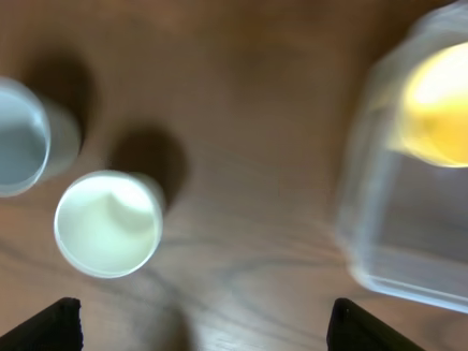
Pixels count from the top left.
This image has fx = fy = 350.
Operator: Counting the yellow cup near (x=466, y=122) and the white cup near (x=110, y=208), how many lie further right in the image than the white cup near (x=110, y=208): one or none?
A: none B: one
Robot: B: one
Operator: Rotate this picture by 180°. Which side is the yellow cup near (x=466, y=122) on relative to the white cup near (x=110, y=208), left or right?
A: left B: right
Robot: A: left
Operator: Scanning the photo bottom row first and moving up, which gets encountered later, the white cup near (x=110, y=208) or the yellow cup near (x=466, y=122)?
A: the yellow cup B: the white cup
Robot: A: the yellow cup
